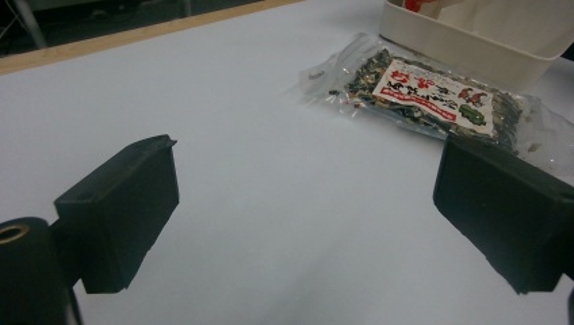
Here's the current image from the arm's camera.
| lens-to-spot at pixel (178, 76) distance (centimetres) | 30.9 |
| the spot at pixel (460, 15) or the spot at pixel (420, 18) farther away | spot at pixel (460, 15) |
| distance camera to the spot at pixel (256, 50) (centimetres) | 36.9 |
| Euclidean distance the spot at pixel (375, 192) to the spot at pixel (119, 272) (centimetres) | 19.7 |
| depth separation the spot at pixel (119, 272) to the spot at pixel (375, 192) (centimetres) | 16.7 |
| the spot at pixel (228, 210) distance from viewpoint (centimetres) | 20.2 |
